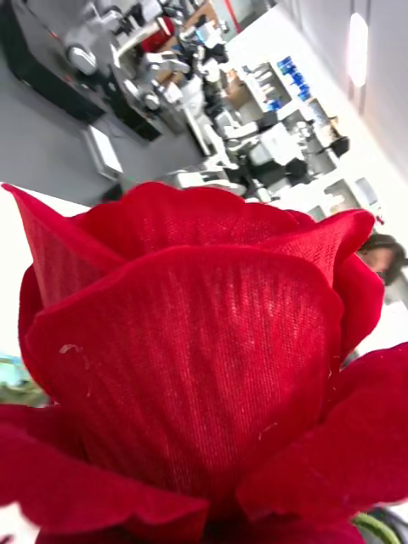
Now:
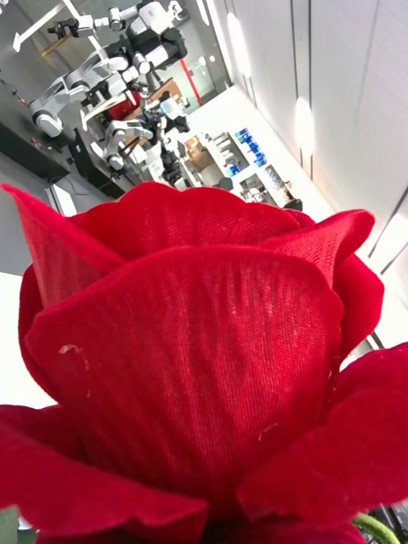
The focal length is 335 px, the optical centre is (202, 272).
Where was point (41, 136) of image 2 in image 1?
[75, 73]
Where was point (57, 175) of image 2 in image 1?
[93, 116]
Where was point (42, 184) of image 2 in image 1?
[79, 125]
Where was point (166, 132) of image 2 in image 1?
[203, 63]
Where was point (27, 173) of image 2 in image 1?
[64, 115]
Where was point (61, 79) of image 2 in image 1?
[92, 5]
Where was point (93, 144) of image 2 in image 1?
[126, 81]
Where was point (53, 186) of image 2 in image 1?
[90, 128]
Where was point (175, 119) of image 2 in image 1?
[213, 48]
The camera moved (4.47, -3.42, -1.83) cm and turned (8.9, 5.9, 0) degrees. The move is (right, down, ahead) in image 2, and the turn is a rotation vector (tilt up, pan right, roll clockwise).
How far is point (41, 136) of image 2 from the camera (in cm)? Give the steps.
In image 1: (75, 73)
Lens distortion: small
Without the rotation = (75, 73) rotated by (-8.9, -5.9, 0) degrees = (45, 131)
Disparity in y = 131 - 136 = -5 px, too small to triangulate
Depth ≈ 246.2 cm
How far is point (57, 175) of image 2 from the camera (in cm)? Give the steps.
In image 1: (93, 116)
Lens distortion: small
Without the rotation = (93, 116) rotated by (-8.9, -5.9, 0) degrees = (61, 171)
Disparity in x = 61 - 57 = 4 px, too small to triangulate
Depth ≈ 254.1 cm
